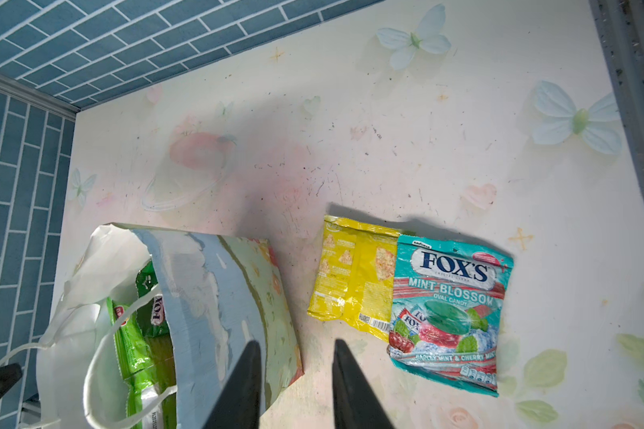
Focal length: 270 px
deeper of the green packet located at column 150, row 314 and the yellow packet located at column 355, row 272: the yellow packet
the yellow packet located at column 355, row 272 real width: 10.4 centimetres
